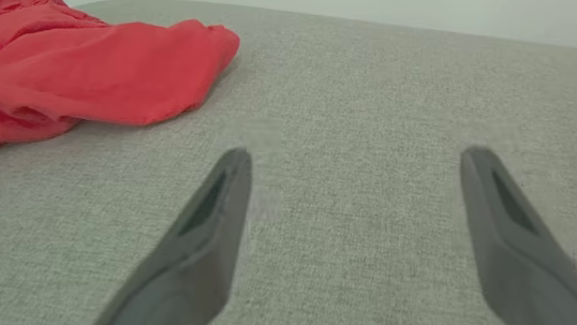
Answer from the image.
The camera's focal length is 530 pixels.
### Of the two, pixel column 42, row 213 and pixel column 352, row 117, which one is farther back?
pixel column 352, row 117

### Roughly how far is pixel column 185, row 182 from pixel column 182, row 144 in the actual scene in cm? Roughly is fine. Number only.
3

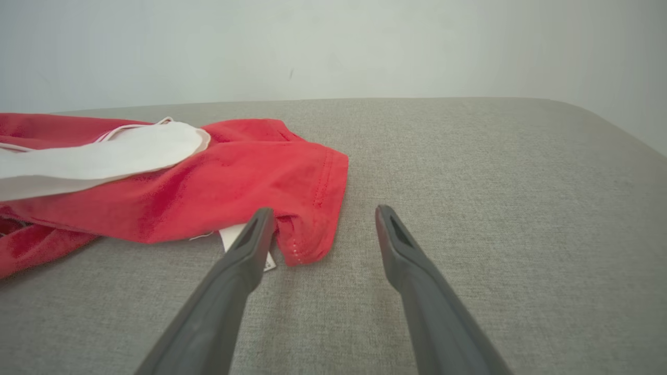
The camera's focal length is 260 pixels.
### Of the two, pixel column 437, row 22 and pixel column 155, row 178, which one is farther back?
pixel column 437, row 22

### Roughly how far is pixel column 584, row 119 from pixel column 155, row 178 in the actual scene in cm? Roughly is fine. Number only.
47

